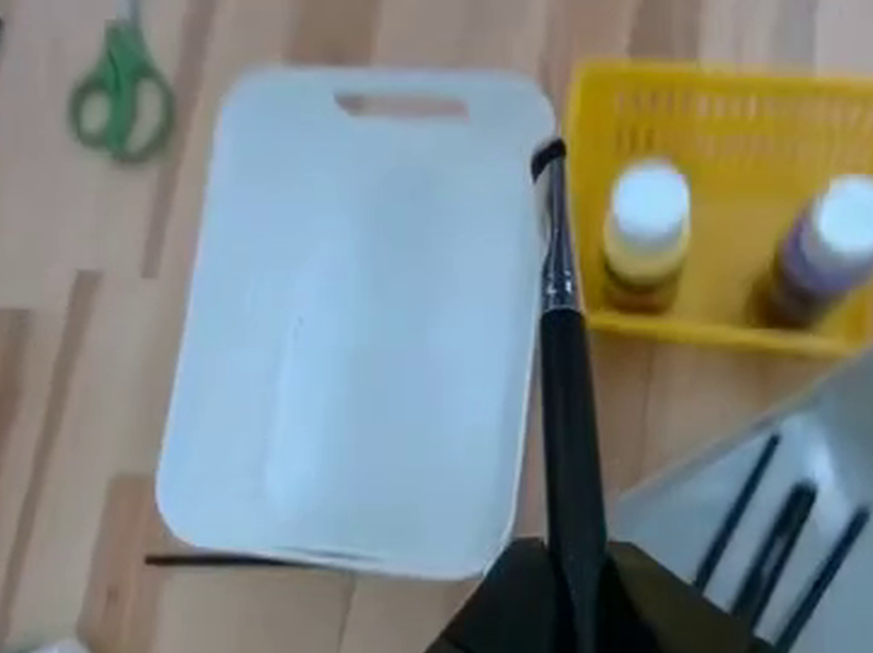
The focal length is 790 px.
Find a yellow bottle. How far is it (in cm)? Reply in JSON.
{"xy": [644, 243], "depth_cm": 27.7}
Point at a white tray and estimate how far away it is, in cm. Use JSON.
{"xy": [349, 400], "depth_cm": 37.9}
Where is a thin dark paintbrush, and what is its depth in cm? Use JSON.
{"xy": [818, 588], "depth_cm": 33.8}
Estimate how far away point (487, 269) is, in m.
0.379
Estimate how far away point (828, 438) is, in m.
0.349
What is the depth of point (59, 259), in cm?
40.9
